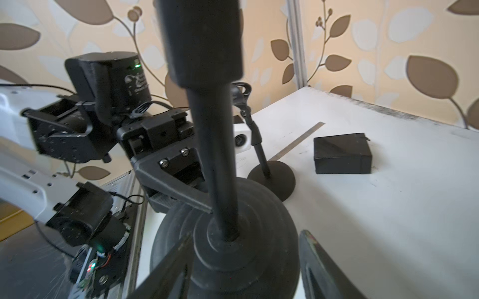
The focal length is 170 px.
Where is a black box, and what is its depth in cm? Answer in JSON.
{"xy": [342, 153], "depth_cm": 33.4}
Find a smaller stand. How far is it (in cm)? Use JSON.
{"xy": [274, 181], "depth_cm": 37.6}
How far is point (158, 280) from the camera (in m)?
0.06
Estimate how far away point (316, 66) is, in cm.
64.2
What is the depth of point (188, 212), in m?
0.13
